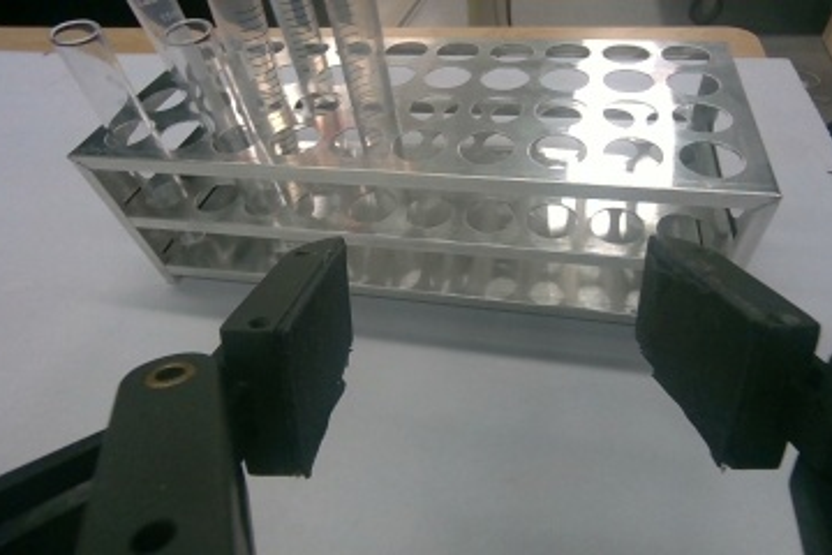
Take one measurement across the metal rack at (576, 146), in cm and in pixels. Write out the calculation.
Physical size ≈ 24.3 cm
Edges: (72, 160), (774, 186)
Size in the image = √((774 − 72)² + (186 − 160)²) = 702 px
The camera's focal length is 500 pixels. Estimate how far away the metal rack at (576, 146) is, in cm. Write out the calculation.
Distance from the camera = focal length × physical size ÷ size in the image = 500 × 24.3 ÷ 702 = 17.3 cm
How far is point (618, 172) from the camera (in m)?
0.154
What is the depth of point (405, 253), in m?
0.211
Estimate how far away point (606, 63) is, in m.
0.199
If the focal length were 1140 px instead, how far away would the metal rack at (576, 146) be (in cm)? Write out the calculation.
Distance from the camera = focal length × physical size ÷ size in the image = 1140 × 24.3 ÷ 702 = 39.5 cm
